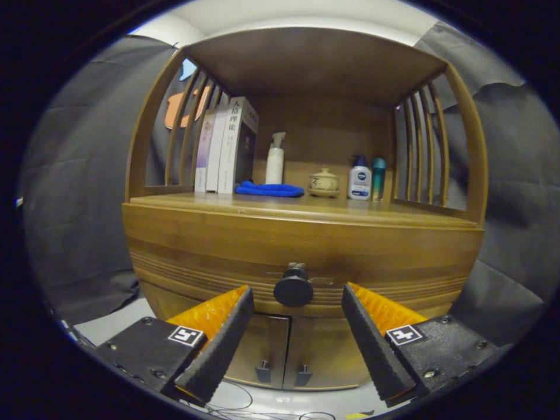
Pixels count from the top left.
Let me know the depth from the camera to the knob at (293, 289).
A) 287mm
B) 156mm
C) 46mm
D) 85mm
B)
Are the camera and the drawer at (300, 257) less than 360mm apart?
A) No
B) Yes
B)
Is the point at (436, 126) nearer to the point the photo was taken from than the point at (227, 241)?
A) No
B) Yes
A)
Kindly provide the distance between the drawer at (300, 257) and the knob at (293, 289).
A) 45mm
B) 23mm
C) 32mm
A)
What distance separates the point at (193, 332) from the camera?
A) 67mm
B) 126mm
A)
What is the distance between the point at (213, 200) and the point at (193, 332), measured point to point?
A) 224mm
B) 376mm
A)
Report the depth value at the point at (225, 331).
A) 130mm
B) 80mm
B)
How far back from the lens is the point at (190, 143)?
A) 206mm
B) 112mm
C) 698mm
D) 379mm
D)
